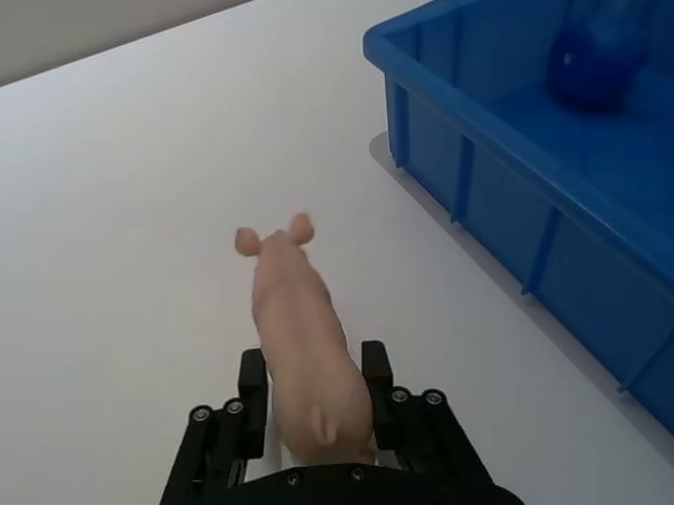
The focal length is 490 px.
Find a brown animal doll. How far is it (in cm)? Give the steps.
Location: (323, 402)
Opposite edges: (265, 354), (344, 336)
Size in the image = √((344 - 265)² + (354 - 336)²) = 81 px
True size ≈ 2.5 cm
Depth = focal length · true size / size in the image = 490 · 2.5 / 81 = 15.1 cm
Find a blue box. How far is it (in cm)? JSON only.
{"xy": [579, 197], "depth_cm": 13.4}
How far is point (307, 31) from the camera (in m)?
0.37
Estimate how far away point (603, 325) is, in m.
0.16
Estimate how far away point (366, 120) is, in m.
0.29
